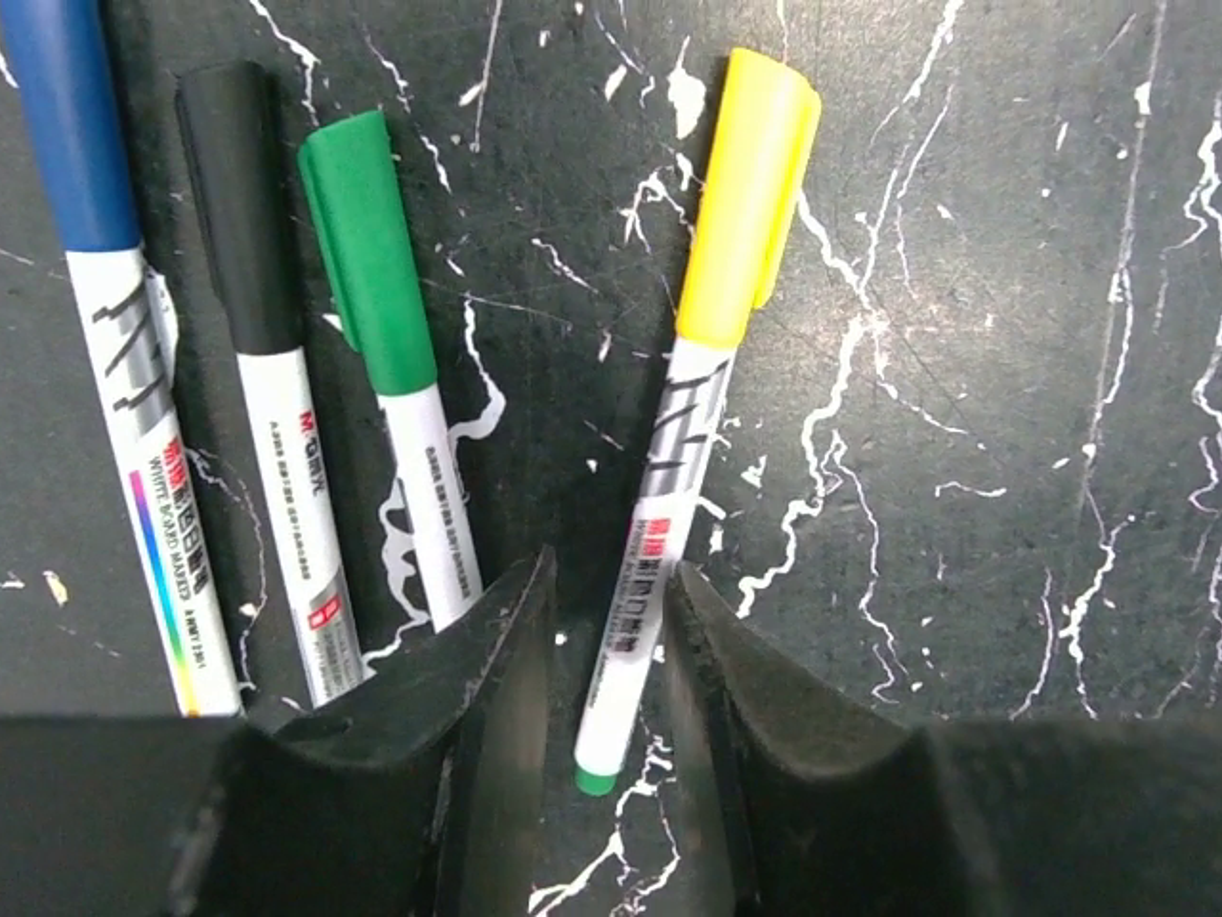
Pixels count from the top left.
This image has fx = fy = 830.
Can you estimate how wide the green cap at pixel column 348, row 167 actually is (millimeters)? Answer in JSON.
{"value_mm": 13}

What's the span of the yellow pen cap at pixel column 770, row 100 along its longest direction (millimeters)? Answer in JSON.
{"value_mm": 41}

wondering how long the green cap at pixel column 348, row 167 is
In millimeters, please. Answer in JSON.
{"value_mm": 40}

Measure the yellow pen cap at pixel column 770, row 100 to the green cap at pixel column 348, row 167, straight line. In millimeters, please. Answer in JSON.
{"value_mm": 60}

